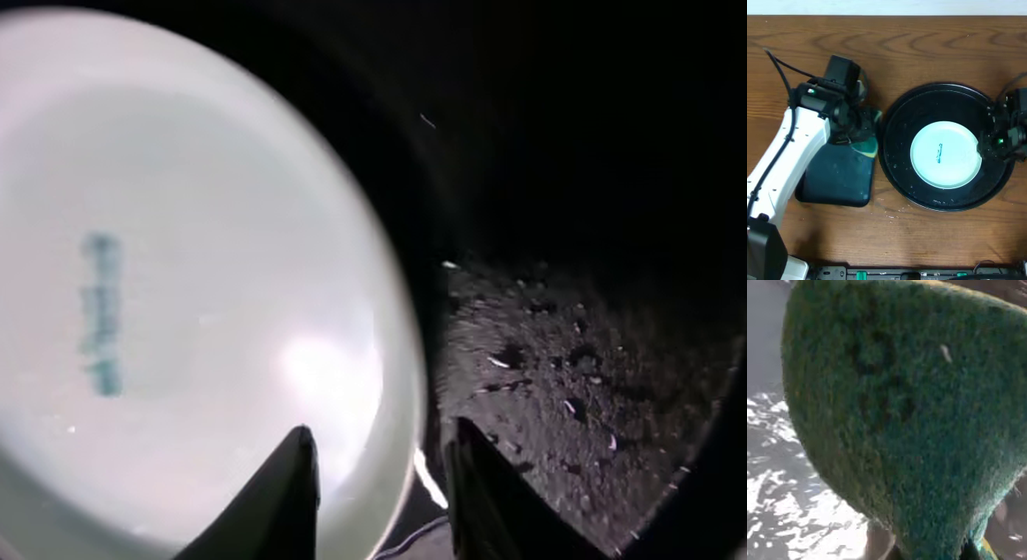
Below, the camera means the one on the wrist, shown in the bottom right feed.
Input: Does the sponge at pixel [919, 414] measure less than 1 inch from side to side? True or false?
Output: False.
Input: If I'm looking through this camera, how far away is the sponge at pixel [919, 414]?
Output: The sponge at pixel [919, 414] sits about 0.075 meters away.
